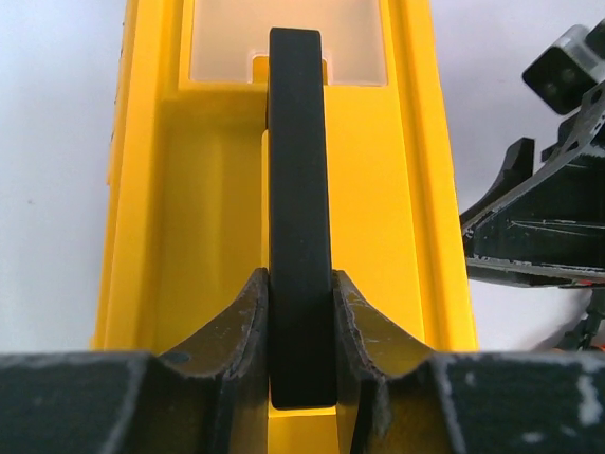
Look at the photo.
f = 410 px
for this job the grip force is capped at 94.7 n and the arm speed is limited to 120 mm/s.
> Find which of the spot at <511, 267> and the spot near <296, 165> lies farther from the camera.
the spot at <511, 267>
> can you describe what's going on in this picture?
a dark gripper is at the bottom of the view with a long black bar between its fingers. behind the bar is a yellow, tray-like object on a pale surface, and there's some black equipment off to the right.
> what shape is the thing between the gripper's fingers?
a long, thin rectangular bar
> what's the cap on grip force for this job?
the grip force is capped at 94.7 n.
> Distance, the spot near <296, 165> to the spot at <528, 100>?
approx. 38.6 cm
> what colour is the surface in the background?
pale grey
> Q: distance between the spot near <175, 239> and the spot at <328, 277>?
approx. 8.1 cm
